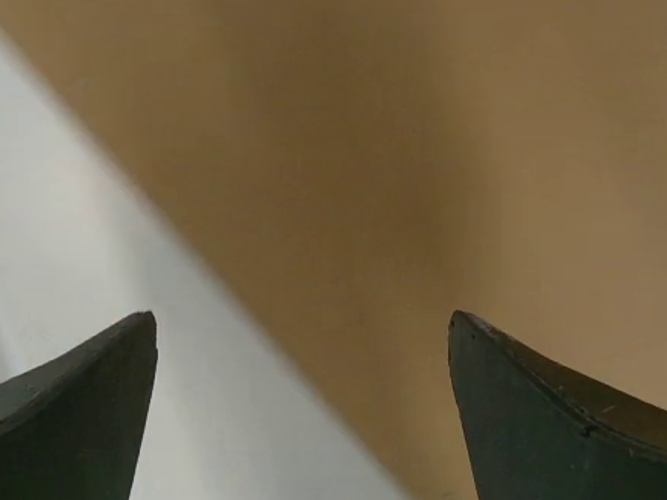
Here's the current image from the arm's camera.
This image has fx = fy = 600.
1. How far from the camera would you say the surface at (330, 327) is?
25.9 centimetres
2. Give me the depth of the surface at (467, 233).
24.1 centimetres
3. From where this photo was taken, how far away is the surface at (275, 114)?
25.2 centimetres
